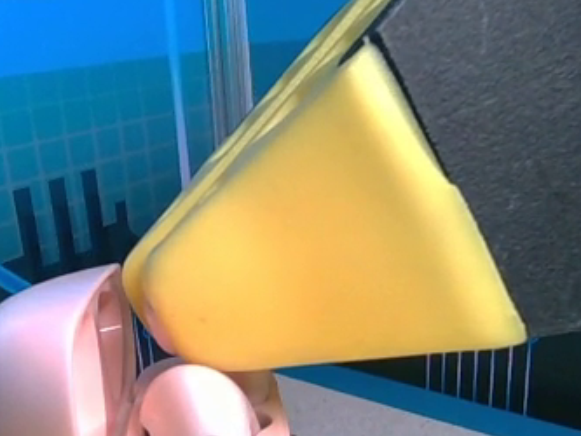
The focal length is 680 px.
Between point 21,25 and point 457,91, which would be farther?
point 21,25

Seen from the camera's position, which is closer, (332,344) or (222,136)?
(332,344)

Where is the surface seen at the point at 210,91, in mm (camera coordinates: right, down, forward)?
(-102, -159, 855)

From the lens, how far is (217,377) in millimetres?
72

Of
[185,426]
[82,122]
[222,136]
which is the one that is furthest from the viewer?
[222,136]

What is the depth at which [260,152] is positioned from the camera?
2.89 inches

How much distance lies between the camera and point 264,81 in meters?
0.845

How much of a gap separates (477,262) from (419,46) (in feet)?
0.073

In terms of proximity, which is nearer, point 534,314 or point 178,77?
point 534,314

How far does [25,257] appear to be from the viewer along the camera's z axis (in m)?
0.646

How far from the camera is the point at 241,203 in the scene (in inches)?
2.94

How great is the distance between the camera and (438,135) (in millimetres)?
70

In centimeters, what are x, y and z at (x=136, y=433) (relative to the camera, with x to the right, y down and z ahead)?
(-1.6, 2.3, 7.1)

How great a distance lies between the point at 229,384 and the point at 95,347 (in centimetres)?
1.5

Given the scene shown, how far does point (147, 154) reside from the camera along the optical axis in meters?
0.776

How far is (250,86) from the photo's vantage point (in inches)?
33.72

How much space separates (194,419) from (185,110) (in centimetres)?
78.0

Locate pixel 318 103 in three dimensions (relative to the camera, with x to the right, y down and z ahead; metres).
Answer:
(0.003, -0.011, 0.070)

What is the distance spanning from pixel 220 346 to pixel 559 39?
50mm

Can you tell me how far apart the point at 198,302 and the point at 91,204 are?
0.665 metres

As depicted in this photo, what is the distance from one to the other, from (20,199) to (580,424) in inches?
24.41

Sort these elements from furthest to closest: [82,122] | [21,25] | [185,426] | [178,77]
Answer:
[178,77] → [82,122] → [21,25] → [185,426]

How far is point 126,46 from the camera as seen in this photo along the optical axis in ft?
2.410
